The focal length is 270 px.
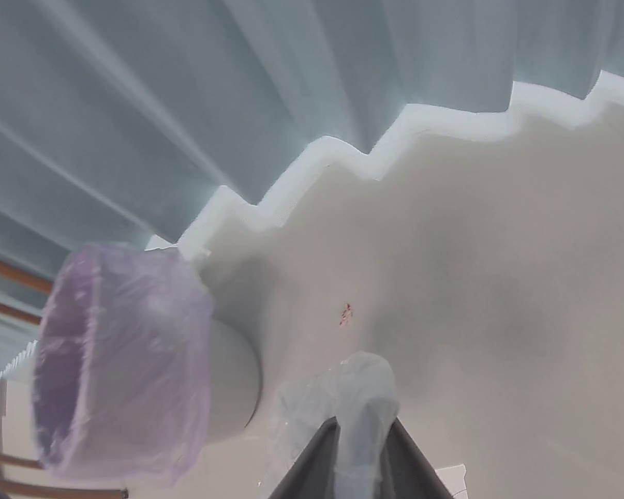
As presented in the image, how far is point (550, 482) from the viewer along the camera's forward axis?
0.149 meters

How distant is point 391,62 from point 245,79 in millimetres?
219

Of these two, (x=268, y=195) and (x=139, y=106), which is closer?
(x=139, y=106)

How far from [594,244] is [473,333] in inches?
8.43

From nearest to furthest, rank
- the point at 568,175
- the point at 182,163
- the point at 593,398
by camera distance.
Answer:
the point at 593,398 → the point at 568,175 → the point at 182,163

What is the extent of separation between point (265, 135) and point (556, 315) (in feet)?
1.635

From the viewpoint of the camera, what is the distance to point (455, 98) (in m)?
0.373

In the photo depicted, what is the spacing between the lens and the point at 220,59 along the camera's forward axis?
0.333 metres

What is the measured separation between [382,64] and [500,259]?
327 mm

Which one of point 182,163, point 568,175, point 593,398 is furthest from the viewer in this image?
point 182,163

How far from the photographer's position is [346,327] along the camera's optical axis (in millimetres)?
342

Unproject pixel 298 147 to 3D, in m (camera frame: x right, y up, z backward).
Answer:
(-0.029, 0.187, -0.489)

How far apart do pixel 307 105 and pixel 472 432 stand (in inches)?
20.40

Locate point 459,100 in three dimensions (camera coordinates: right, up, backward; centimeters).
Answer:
(22.9, 25.3, -37.2)

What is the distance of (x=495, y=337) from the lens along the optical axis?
252 millimetres

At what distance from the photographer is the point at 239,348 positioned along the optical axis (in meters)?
0.349

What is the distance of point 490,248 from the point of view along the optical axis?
0.299 metres

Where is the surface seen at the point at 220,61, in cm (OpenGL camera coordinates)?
(-13.4, 25.9, -33.4)

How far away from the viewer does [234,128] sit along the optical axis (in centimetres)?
40.1

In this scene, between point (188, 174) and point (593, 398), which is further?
point (188, 174)

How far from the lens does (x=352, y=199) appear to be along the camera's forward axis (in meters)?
0.439

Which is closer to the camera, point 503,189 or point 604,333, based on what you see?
point 604,333

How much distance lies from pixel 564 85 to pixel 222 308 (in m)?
0.726
